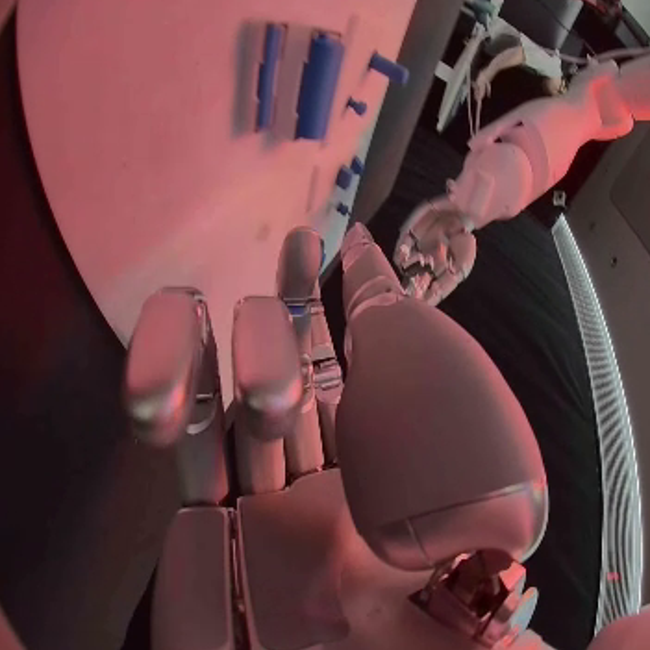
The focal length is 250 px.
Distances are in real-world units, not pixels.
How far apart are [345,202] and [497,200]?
0.241 meters

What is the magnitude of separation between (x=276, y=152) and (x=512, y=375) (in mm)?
1346

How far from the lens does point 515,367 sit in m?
1.058

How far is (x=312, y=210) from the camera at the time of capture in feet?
0.980

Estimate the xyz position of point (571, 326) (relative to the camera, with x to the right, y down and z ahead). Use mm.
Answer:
(2017, 24, 1395)

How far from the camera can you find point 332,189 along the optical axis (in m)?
0.319

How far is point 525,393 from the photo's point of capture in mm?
997

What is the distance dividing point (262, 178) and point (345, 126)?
0.130 meters

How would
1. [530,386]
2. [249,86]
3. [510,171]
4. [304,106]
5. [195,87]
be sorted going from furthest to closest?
[530,386] > [510,171] > [304,106] > [249,86] > [195,87]

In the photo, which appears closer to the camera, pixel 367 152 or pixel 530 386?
pixel 367 152

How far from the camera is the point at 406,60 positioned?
0.297 metres

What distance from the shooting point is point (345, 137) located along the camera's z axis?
0.871 ft

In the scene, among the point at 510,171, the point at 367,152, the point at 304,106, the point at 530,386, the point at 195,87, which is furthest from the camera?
the point at 530,386

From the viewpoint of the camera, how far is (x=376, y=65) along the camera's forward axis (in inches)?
7.93

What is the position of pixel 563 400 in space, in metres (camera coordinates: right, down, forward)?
(1.433, 0.390, 1.028)

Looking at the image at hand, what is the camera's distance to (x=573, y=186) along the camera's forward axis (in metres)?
1.769

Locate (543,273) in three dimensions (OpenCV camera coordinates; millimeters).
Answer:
(1887, -364, 1598)

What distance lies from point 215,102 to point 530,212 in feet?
10.858

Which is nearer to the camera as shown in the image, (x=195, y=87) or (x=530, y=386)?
(x=195, y=87)

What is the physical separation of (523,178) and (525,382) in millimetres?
1201

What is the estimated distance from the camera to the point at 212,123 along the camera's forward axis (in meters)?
0.116

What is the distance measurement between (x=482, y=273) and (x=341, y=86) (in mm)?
1486

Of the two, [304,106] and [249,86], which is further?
[304,106]
